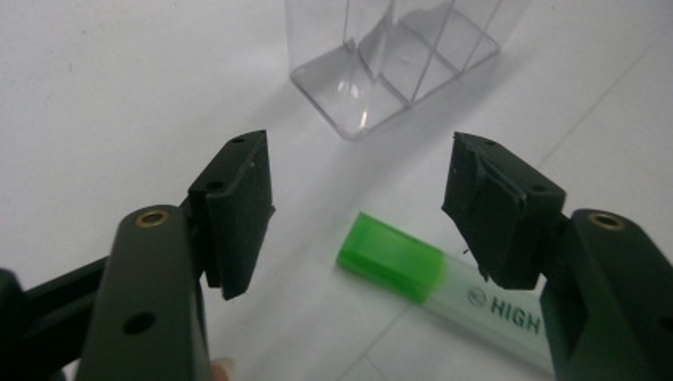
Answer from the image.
When you look at this photo, can you tell me which of the two, the cap seen at (389, 256) or the point at (276, 124), is positioned farther away from the camera that took it?
point at (276, 124)
Quick one: depth of the point at (203, 148), in cm? Number only.
17.1
what depth is the point at (132, 142) at
Measure in cm. Number only.
17.0
what depth is the point at (418, 84) at
Measure in cm. Number only.
19.0
